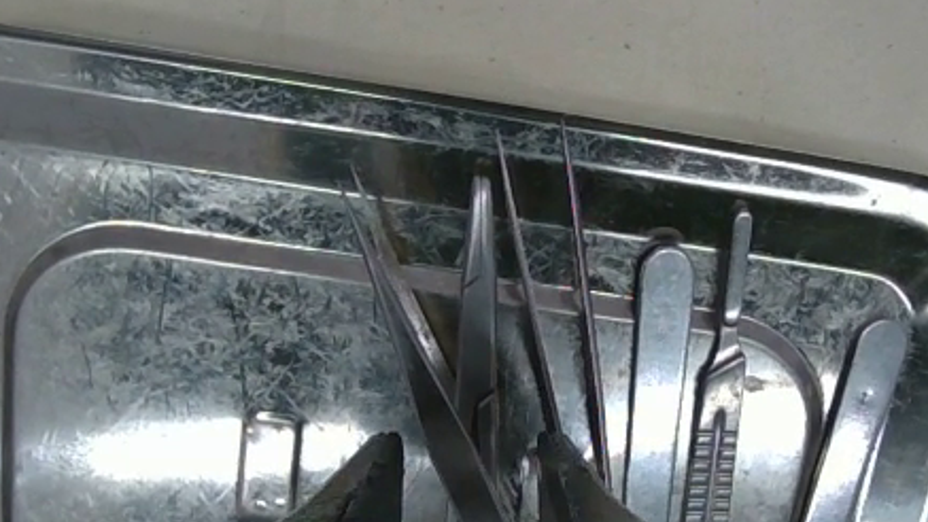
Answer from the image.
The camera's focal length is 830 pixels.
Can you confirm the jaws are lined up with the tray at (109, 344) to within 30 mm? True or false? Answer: False
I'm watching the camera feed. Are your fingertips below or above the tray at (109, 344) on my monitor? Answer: Below
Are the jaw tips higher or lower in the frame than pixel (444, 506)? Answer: Higher
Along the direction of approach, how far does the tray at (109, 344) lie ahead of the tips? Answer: 27 mm
